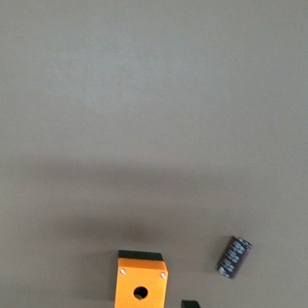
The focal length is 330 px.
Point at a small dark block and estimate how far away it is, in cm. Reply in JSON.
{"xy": [233, 255], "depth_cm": 50.2}
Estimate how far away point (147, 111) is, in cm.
47.8
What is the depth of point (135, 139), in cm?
48.8
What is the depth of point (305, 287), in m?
0.536
